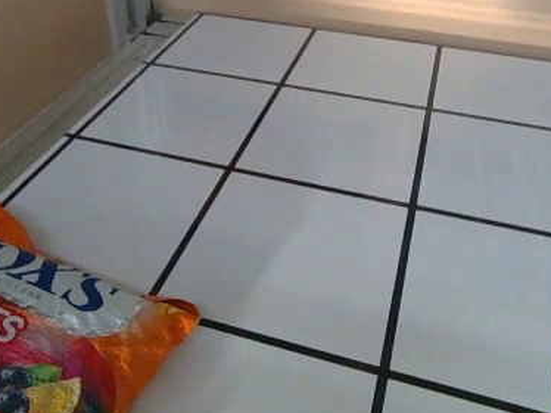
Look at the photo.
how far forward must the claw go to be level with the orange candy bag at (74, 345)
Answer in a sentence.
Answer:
For the fingertips to be even with the orange candy bag at (74, 345), the arm must advance 7.1 cm.
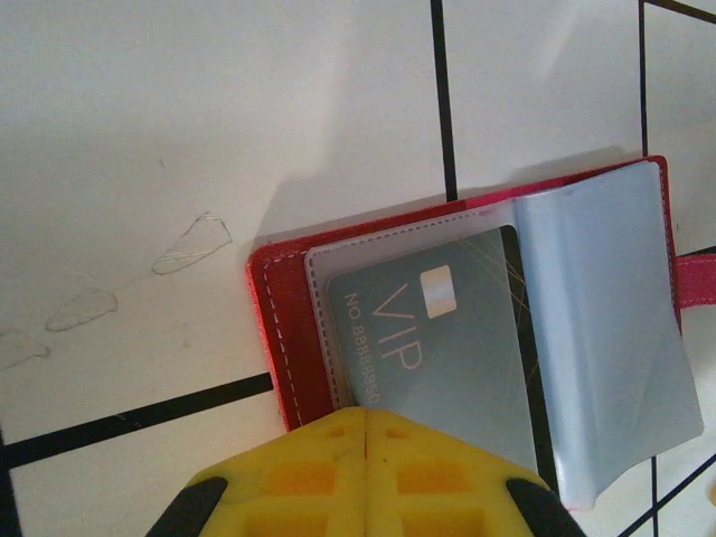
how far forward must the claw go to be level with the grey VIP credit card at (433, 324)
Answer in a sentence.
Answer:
For the fingertips to be even with the grey VIP credit card at (433, 324), the arm must advance 1.7 cm.
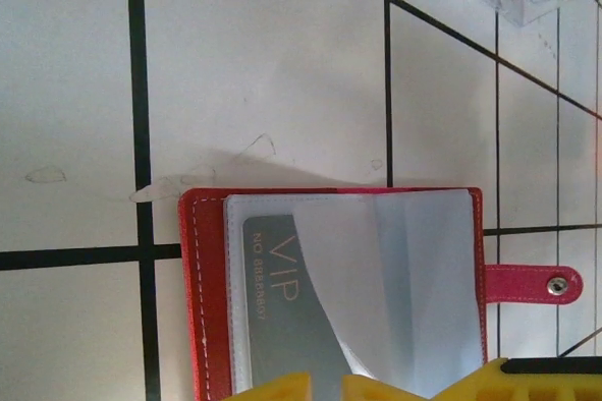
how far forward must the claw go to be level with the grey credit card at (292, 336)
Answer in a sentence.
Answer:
For the fingertips to be even with the grey credit card at (292, 336), the arm must advance 2.9 cm.
